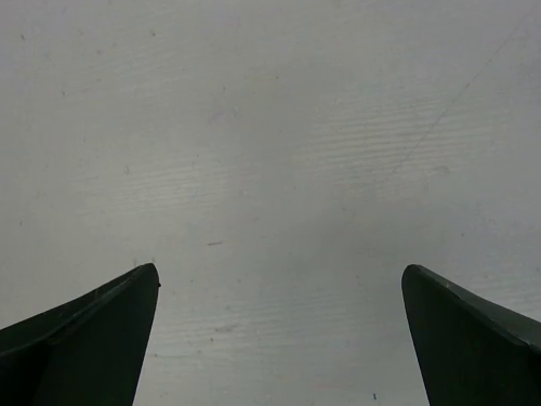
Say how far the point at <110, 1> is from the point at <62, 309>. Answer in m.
0.265 metres
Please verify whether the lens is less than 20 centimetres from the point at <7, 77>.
no
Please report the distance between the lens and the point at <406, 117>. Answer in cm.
25.1 centimetres
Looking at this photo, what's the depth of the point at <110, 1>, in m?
0.301 metres
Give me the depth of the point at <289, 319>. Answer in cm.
27.3 centimetres
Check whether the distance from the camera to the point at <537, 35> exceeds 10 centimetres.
yes
